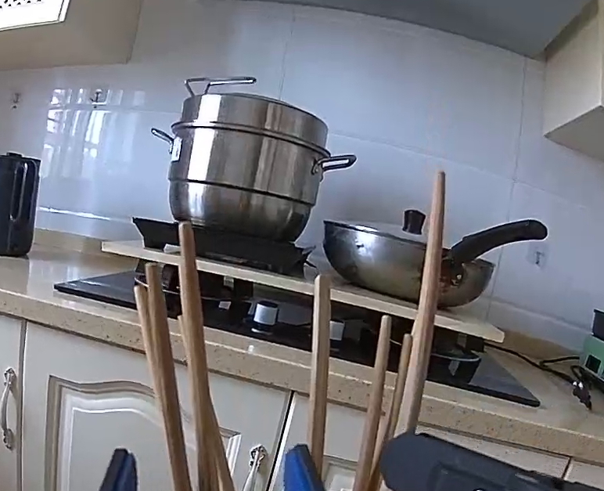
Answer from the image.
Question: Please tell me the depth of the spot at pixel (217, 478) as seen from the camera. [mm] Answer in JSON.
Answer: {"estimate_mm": 144}

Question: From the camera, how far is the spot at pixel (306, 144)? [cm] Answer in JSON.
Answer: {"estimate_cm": 83}

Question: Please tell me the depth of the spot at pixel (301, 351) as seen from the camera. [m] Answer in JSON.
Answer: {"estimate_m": 0.64}

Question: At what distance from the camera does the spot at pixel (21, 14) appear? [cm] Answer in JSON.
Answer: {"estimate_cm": 89}

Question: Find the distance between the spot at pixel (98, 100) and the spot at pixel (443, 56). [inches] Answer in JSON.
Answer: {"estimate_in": 36}

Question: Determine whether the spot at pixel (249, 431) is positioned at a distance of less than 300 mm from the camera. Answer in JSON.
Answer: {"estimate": false}

